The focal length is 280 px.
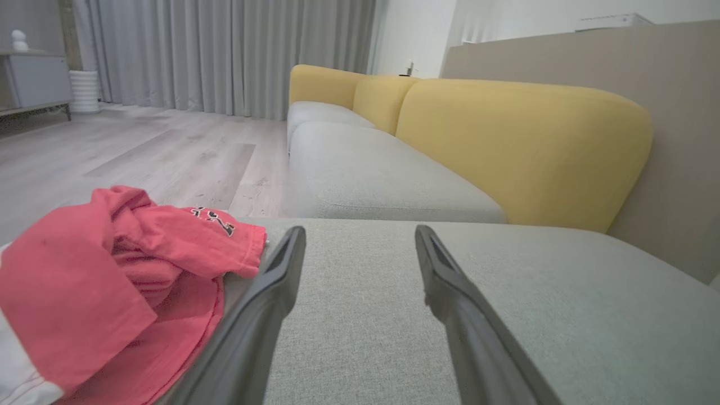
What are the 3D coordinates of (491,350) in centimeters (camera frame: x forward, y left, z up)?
(6.1, -2.9, -3.0)

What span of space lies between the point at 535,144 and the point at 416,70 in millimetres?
1669

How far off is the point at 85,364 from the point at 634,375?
0.445 meters

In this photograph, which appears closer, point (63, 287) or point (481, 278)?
point (63, 287)

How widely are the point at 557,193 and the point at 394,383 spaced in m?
0.712

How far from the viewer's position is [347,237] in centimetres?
40.4

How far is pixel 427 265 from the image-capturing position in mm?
91

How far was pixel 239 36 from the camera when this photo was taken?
2.984m

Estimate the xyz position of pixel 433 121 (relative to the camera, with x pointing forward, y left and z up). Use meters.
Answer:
(1.248, -0.336, 0.425)

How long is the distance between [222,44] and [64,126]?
1757 mm

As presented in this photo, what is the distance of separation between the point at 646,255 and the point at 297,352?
723 mm

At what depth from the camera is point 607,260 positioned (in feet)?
1.516

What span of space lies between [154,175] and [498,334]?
1.751 meters

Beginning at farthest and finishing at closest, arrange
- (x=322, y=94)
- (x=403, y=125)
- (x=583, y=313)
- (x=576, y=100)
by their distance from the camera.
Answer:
(x=322, y=94) > (x=403, y=125) > (x=576, y=100) > (x=583, y=313)

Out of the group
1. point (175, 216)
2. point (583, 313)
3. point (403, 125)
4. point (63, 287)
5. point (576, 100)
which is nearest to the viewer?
point (63, 287)

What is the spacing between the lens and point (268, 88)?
129.32 inches

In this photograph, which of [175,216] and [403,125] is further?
[403,125]

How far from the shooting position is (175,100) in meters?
3.095

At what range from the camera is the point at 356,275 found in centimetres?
31.6

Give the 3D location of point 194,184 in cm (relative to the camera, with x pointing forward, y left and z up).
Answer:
(137.8, 84.3, 15.5)

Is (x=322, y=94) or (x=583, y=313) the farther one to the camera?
(x=322, y=94)

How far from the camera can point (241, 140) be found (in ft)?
7.524

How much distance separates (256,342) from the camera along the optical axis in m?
0.062
